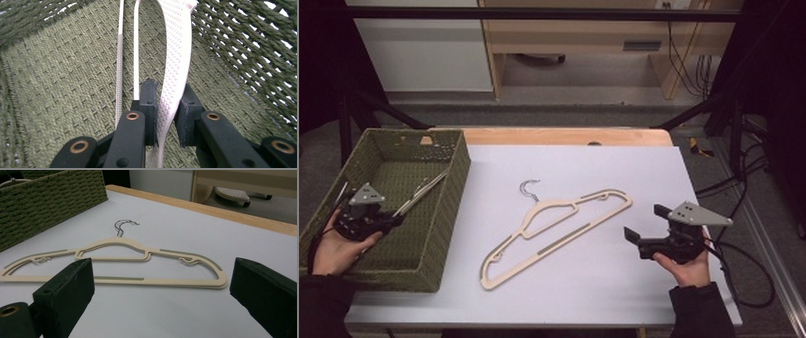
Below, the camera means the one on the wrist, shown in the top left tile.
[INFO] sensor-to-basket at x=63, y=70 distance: 21.1 cm.
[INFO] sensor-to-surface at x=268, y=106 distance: 16.1 cm.
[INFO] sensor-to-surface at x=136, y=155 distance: 5.0 cm.
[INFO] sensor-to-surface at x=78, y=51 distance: 22.1 cm.
